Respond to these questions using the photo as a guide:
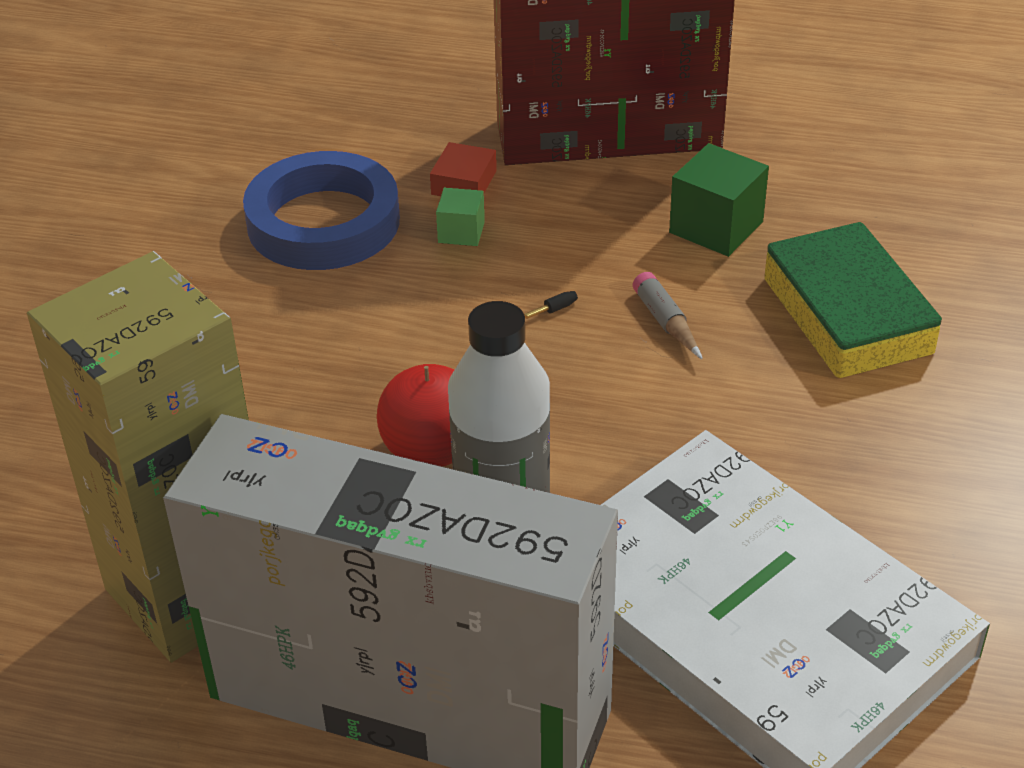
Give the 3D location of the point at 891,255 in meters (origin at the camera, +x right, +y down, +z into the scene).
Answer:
(0.264, -0.089, 1.154)

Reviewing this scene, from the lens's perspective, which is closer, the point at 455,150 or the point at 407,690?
the point at 407,690

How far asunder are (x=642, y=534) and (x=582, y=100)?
1.326ft

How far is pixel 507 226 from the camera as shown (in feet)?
3.893

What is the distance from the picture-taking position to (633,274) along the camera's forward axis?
114.4 centimetres

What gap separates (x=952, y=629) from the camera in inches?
34.45

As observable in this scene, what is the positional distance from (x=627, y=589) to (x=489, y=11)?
0.668 metres

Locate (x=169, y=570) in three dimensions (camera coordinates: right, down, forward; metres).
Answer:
(-0.178, 0.097, 0.864)

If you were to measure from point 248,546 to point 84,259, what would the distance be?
453 millimetres

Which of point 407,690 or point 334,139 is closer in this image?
point 407,690

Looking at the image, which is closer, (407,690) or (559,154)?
(407,690)

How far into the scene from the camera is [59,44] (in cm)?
138.0

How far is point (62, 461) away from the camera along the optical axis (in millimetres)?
1021

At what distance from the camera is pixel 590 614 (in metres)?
0.760

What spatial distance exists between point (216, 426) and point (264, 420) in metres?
0.229

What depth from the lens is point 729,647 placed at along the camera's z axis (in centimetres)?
86.9

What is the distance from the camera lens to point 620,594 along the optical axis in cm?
89.7
